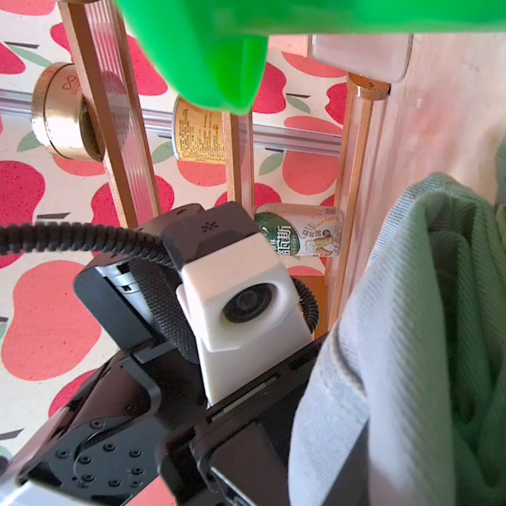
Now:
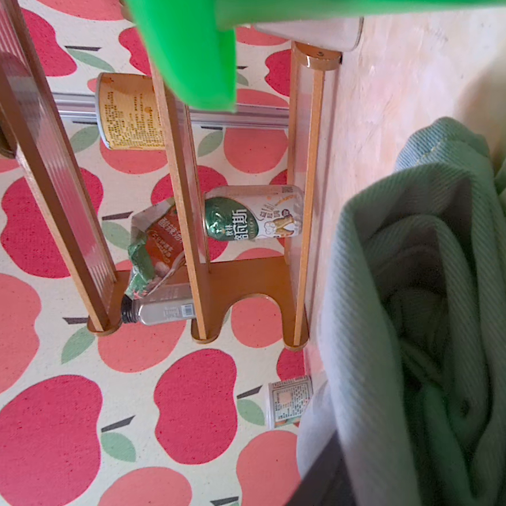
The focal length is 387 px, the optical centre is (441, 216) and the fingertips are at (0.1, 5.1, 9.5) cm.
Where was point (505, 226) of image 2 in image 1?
[498, 242]
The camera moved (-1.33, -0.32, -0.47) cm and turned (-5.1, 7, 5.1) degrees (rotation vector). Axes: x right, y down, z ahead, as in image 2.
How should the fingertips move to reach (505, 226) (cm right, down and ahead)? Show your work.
In image 1: (498, 242)
Lens distortion: small
With the camera's turn undone = (498, 242) rotated by (5.1, -7, -5.1) degrees = (451, 204)
Parallax in x = 451 − 505 = -54 px
Pixels from centre = 451 − 441 = 10 px
Depth = (focal length × move right − pixels from centre × move ahead) / parallax = (387 × (-1.33) − 10 × (-0.47)) / (-54) = (-514.71 − (-4.7)) / (-54) = -510.01 / (-54) = 9.4 cm
Right of the camera = (x − centre x) × depth / focal length = (505 − 441) × 9.4 / 387 = 1.6 cm
Down from the camera = (y − centre y) × depth / focal length = (226 − 216) × 9.4 / 387 = 0.2 cm
Offset = (right, down, depth) − fingertips = (1.6, 0.2, 9.4) − (0.1, 5.1, 9.5) = (1.5, -4.9, -0.1) cm
Is that point where the fingertips would close? no
